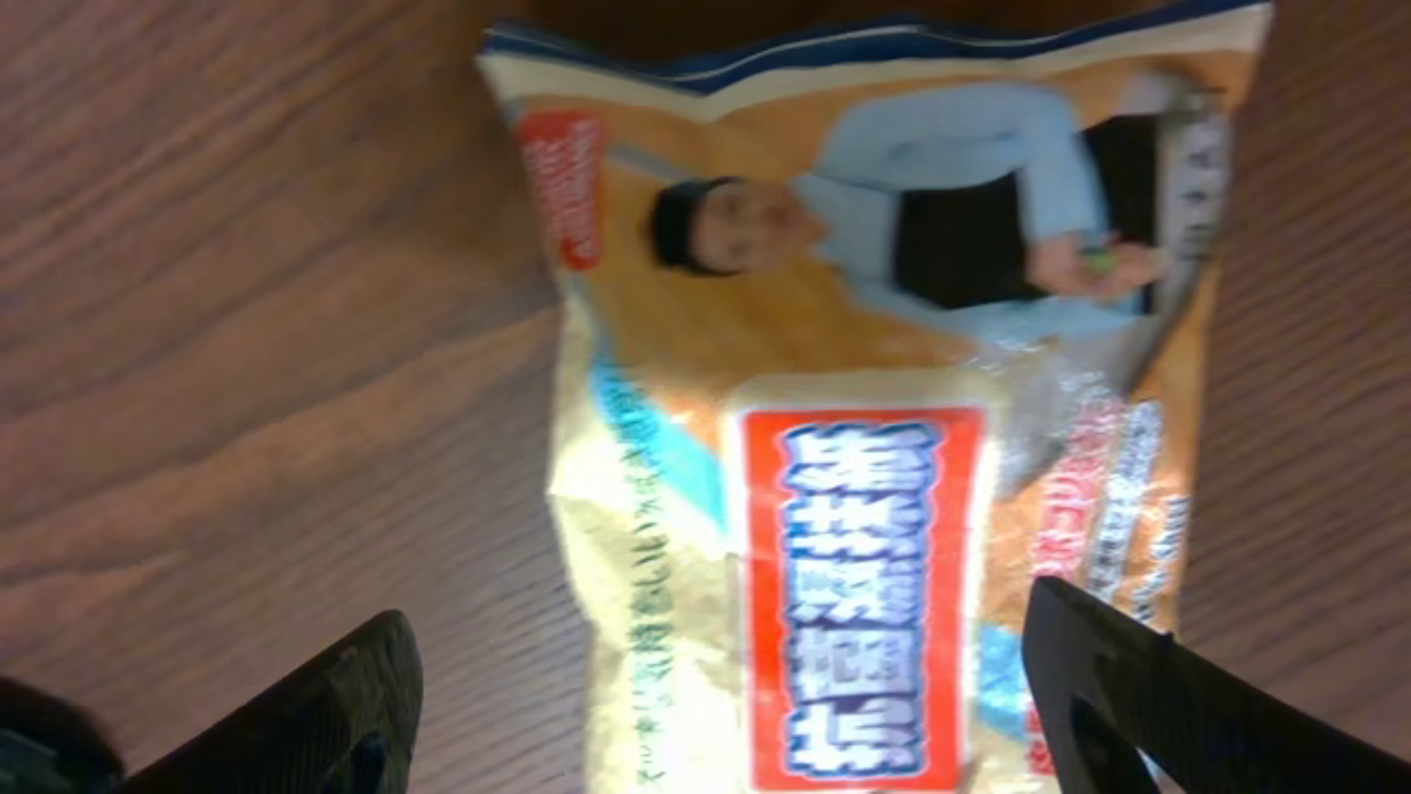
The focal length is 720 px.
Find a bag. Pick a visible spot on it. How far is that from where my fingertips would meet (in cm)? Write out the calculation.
Where the fingertips would meet: pixel (697, 657), depth ≈ 9.5 cm
Bag: pixel (885, 210), depth ≈ 11.4 cm
Forward = object depth - fingertip depth = 11.4 - 9.5 = 1.9 cm
Right of the fingertips ≈ 3.0 cm
Down from the fingertips ≈ -6.4 cm
Distance = sqrt(forward^2 + right^2 + down^2) = sqrt(1.9^2 + 3.0^2 + (-6.4)^2) = 7.3 cm
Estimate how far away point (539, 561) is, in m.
0.178
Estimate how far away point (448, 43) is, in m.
0.156
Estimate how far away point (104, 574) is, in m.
0.185
